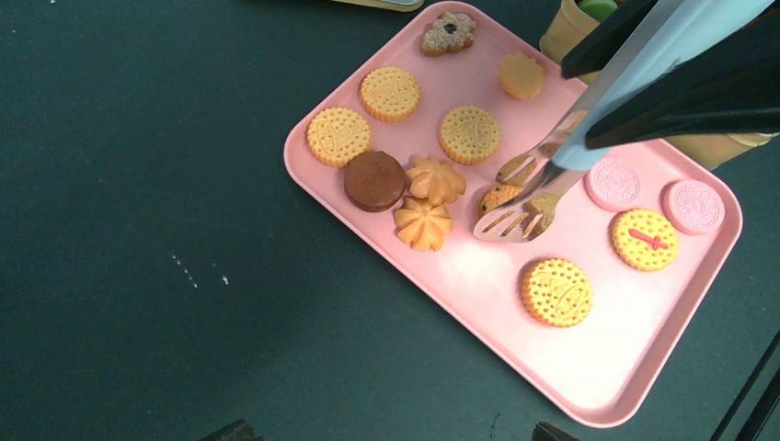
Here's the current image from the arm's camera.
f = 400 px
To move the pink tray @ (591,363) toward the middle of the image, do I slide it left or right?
left
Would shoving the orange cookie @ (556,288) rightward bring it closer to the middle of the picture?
no
